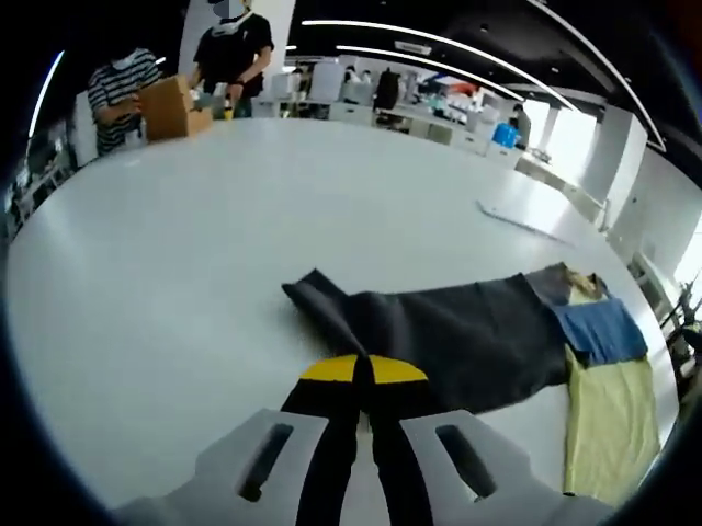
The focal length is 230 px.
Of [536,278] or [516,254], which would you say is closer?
[536,278]

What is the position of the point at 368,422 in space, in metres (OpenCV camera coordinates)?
(0.004, 0.098, 0.114)

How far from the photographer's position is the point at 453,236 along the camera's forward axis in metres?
0.29

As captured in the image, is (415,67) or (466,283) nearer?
(466,283)

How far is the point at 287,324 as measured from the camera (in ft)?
0.53

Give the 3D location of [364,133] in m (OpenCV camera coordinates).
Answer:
(0.013, -0.430, 0.719)

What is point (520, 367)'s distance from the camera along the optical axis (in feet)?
0.48

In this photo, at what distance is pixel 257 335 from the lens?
0.15 meters

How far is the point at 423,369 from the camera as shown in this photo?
14.2 centimetres

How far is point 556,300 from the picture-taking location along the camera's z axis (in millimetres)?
215

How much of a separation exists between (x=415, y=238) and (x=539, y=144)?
20.473 ft

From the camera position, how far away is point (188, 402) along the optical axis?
96 mm

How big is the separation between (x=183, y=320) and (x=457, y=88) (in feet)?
22.54

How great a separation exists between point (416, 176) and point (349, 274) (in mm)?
316

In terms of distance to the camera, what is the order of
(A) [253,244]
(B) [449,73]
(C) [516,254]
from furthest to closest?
(B) [449,73], (C) [516,254], (A) [253,244]

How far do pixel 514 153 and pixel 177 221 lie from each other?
264.2 centimetres

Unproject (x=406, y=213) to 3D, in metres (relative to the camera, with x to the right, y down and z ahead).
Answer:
(0.063, -0.062, 0.313)

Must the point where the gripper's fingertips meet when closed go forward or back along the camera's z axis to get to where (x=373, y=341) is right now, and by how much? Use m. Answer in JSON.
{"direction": "forward", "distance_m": 0.026}

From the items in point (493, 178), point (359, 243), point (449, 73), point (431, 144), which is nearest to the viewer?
point (359, 243)

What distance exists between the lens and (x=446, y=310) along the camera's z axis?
0.18 meters

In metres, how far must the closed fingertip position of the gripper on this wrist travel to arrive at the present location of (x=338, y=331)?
0.02

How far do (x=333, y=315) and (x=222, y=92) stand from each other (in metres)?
1.09

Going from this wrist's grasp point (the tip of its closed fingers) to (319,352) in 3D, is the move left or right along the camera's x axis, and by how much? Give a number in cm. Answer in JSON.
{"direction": "left", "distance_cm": 2.5}

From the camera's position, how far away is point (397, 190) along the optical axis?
37.0cm

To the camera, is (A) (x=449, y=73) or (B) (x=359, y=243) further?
(A) (x=449, y=73)

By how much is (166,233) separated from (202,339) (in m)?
0.17

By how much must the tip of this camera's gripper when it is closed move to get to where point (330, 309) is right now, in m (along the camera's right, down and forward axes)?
(-0.018, -0.015, 0.034)
